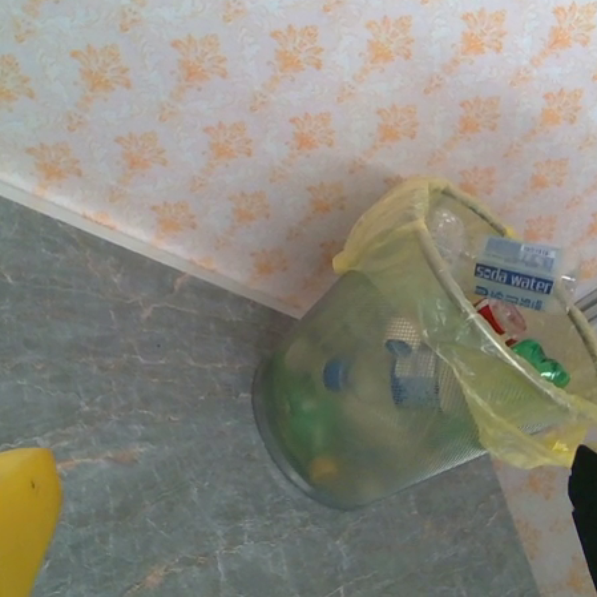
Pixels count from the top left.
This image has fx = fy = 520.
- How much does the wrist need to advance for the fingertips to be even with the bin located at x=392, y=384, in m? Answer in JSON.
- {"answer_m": 0.297}
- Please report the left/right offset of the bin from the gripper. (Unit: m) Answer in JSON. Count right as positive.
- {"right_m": 0.070}
